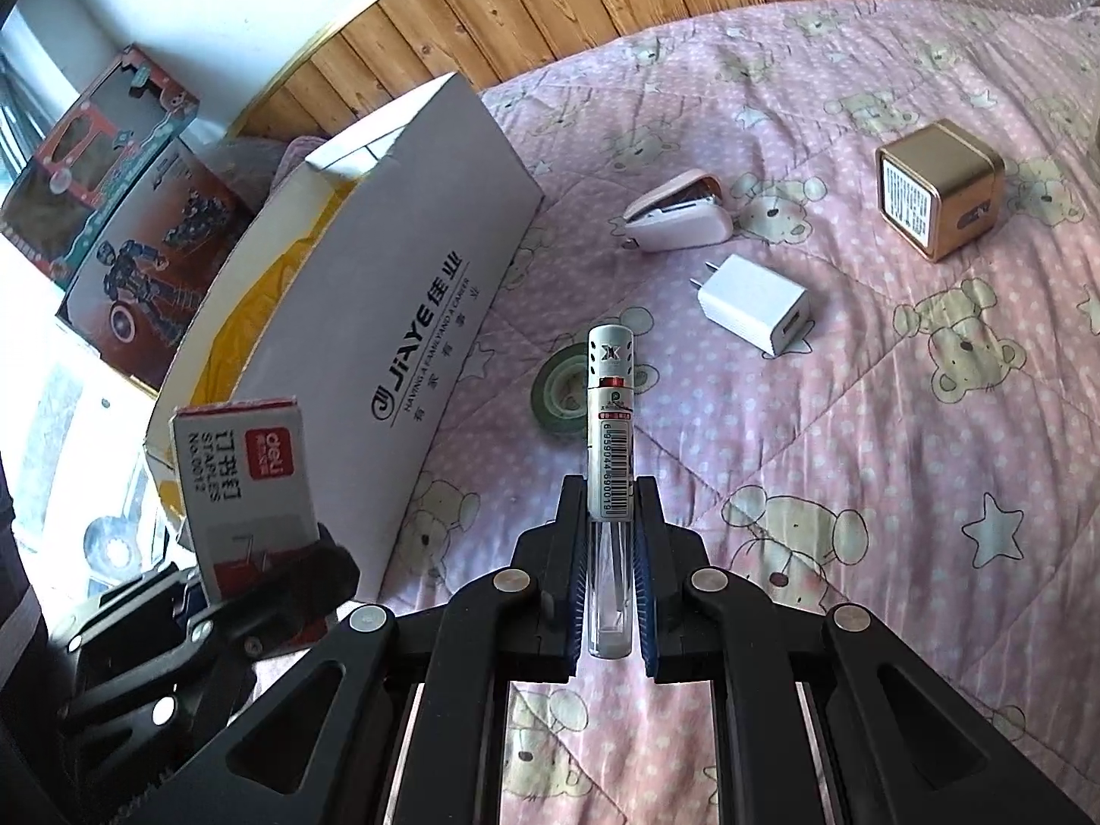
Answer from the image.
Query: If the white charger is struck on the side facing away from the tape roll, which way does it get knocked from the camera's view, right or left?
Result: left
Query: For the slowest grab of the white charger, should the gripper parked at the left or right edge of the picture be used?
Result: left
